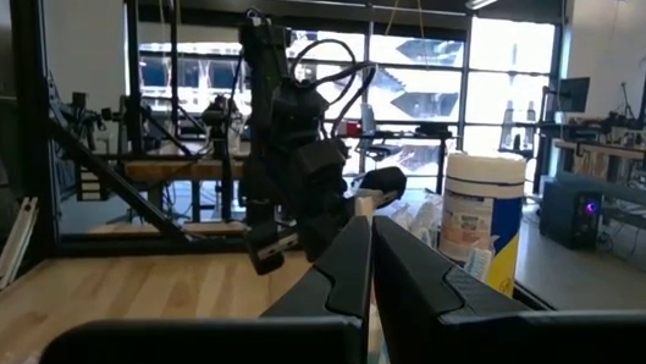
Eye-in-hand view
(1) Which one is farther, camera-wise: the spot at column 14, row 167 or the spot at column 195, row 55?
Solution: spot at column 195, row 55
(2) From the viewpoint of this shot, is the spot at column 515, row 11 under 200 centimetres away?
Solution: No
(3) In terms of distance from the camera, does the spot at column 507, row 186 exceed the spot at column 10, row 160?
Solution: No
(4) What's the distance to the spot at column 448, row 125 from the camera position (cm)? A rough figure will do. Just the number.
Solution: 471
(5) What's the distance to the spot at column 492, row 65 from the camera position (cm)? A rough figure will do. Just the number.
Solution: 471
